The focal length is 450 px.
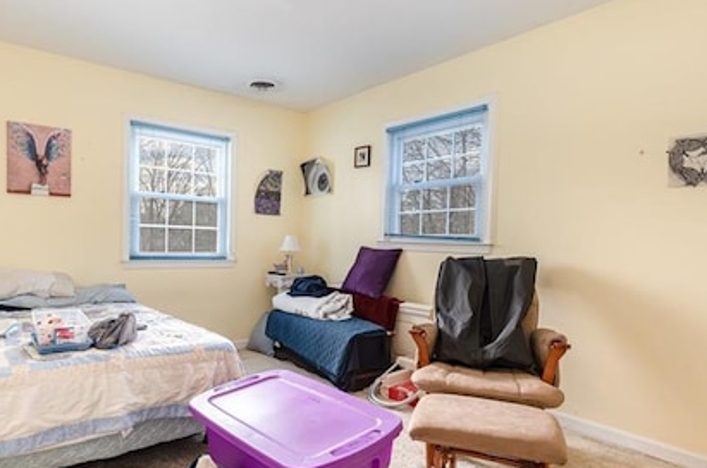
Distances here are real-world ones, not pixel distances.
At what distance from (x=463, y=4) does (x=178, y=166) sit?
8.88ft

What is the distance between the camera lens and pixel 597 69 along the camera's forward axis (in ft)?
9.50

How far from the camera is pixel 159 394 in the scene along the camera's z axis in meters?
1.97

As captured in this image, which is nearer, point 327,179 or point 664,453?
point 664,453

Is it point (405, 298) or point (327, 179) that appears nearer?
point (405, 298)

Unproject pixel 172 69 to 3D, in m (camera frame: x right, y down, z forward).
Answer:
(-1.52, -1.36, 3.67)

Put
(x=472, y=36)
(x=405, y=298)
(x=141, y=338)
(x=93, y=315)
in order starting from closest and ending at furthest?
(x=141, y=338)
(x=93, y=315)
(x=472, y=36)
(x=405, y=298)

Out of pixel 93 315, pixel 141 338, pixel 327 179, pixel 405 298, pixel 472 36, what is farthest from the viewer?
pixel 327 179

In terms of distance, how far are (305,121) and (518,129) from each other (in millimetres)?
2442

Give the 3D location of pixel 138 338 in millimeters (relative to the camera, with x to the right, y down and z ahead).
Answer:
(-1118, 540, 2197)

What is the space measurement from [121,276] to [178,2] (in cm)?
221

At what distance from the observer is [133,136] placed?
12.4 feet

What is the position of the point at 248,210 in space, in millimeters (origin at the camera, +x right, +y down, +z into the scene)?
(-1079, -225, 4465)

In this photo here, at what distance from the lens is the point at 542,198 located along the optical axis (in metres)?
3.09

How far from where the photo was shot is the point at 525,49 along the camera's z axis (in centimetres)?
321

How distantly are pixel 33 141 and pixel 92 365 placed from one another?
2289 millimetres

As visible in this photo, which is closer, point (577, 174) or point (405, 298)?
point (577, 174)

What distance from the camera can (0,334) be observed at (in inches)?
81.3

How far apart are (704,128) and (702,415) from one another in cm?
145

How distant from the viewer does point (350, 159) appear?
443cm

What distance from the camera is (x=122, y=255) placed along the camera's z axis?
144 inches

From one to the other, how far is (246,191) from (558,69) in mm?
2804

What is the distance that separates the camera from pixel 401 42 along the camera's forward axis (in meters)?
3.30
